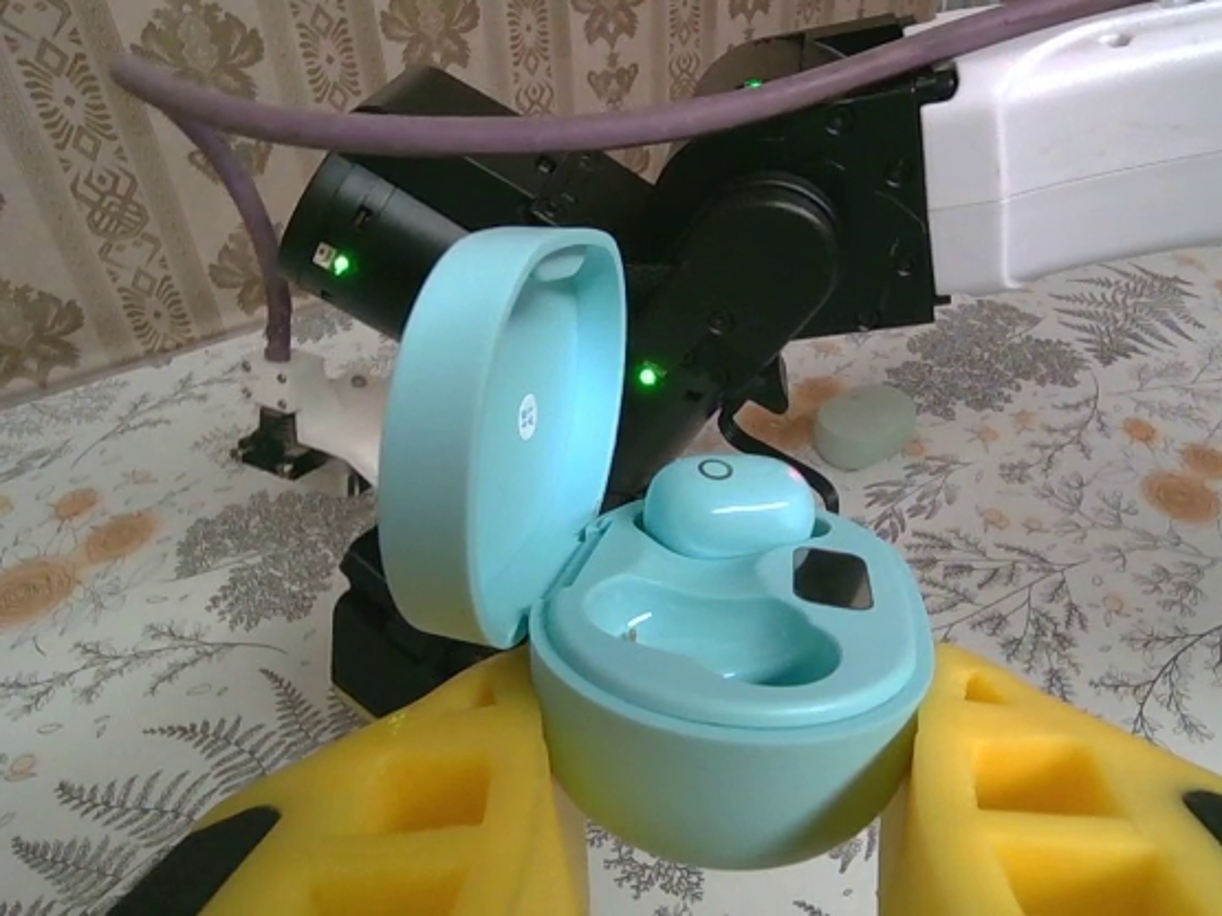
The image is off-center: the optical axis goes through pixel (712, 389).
(1) Please provide the camera-relative position of the small blue earbud as an (x, y, z) triple in centimetres, using the convention x right, y down, z forward.
Solution: [0.1, 1.4, 9.8]
